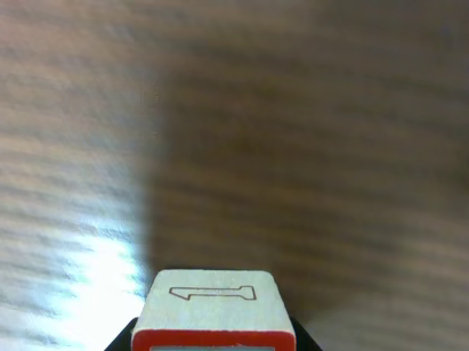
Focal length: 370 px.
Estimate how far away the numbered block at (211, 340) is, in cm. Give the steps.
True size: about 3.0 cm
Opposite edges: (132, 340), (294, 340)
Size in the image = 294 - 132 = 162 px
Depth = focal length * true size / size in the image = 370 * 3.0 / 162 = 6.9 cm
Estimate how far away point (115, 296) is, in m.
0.100
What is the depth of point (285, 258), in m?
0.094
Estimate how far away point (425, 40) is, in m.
0.080
